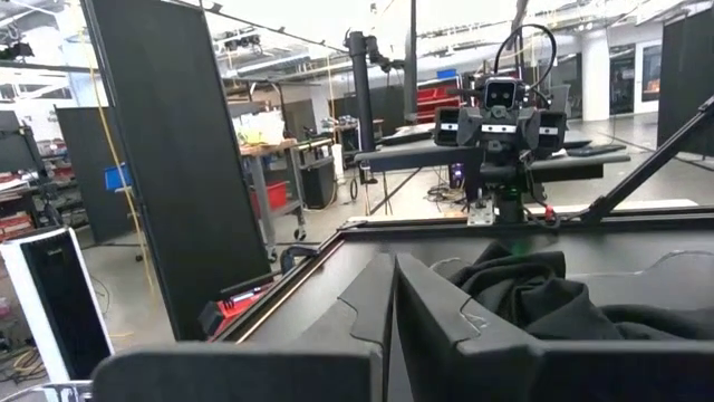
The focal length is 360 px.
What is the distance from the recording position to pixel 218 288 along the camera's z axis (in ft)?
5.717

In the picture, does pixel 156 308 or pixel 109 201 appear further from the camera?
pixel 109 201

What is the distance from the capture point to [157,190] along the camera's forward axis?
5.048ft

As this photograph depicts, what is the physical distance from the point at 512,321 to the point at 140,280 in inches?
141.80

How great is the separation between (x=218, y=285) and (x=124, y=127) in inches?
31.68

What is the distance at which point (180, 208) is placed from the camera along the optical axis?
1.610 metres

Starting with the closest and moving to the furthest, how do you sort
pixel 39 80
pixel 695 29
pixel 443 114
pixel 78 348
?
pixel 443 114 < pixel 78 348 < pixel 695 29 < pixel 39 80

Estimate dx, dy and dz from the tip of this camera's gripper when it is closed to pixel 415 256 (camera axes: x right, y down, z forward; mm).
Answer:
(92, 77, 561)

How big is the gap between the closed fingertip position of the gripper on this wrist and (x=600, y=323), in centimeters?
21.8

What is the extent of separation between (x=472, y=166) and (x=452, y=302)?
1.054 m

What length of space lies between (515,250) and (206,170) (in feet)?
4.911

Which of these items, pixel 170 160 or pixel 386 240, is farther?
pixel 170 160

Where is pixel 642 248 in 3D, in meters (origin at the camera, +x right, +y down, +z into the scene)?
(0.441, 0.069, 0.560)

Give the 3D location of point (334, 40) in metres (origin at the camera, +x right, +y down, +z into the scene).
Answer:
(-0.353, -2.211, 4.872)

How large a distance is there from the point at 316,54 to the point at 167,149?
3.881 meters

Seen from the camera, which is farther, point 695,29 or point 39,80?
point 39,80

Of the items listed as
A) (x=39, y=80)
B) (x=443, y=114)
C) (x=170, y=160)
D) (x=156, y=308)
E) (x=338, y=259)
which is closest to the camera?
(x=443, y=114)

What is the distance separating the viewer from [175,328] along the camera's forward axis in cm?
163.1

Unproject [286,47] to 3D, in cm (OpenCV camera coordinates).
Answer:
(-101.5, -214.8, 493.2)

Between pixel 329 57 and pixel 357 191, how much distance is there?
191.3 cm

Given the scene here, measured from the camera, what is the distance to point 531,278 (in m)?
0.302

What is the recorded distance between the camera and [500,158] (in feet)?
2.215

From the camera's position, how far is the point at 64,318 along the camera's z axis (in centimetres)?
106.4

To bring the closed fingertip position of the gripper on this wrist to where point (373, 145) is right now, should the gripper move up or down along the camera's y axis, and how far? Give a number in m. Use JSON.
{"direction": "up", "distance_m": 0.221}

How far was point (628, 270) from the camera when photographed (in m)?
0.503

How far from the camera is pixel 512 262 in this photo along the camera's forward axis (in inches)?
12.00

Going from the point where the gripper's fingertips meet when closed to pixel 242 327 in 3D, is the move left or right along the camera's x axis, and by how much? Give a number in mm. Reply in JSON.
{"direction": "left", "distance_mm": 174}
